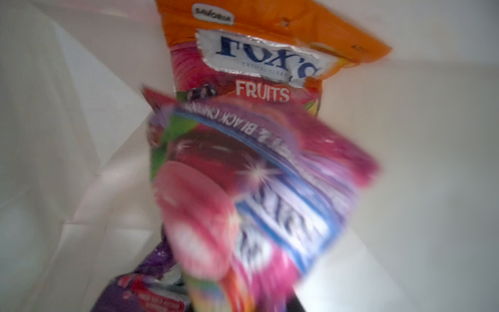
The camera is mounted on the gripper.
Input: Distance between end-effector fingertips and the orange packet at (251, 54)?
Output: 4.9 inches.
